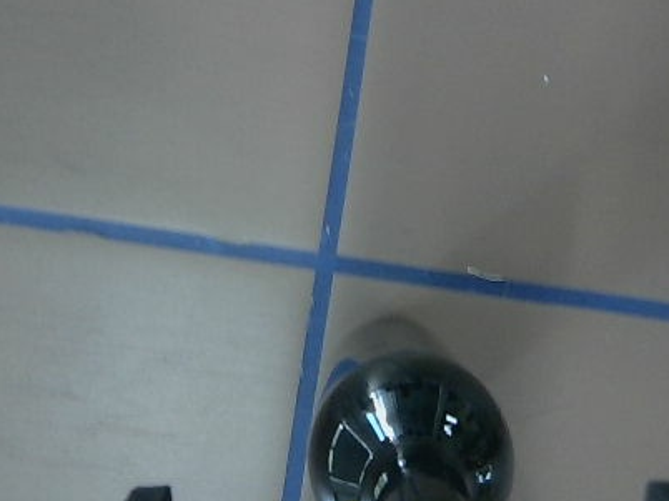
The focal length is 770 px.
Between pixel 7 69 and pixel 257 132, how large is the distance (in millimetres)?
141

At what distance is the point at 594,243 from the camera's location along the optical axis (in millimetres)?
414

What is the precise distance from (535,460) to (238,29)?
284mm

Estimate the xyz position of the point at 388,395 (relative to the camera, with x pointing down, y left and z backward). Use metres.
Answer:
(0.051, -0.019, -0.276)

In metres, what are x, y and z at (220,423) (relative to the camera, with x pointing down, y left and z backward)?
(0.094, 0.062, -0.426)

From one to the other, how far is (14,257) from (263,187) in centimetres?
14.2

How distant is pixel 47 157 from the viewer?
0.421 meters

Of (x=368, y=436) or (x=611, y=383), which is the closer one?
(x=368, y=436)

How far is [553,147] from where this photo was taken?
16.20 inches

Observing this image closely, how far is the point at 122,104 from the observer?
418 millimetres

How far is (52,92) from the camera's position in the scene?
1.374 feet

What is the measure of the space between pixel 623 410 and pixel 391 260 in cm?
14.9

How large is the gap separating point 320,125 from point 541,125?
11.9 cm

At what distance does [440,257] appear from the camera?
1.367 ft

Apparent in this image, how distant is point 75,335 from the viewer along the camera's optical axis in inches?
16.76

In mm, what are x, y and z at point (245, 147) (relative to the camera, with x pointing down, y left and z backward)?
(-56, 48, -417)

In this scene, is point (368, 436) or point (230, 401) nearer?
point (368, 436)

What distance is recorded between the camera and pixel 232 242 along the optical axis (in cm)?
42.0

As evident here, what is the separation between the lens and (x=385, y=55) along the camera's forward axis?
0.412 meters

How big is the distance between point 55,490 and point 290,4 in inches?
11.63

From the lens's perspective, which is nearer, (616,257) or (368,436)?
(368,436)
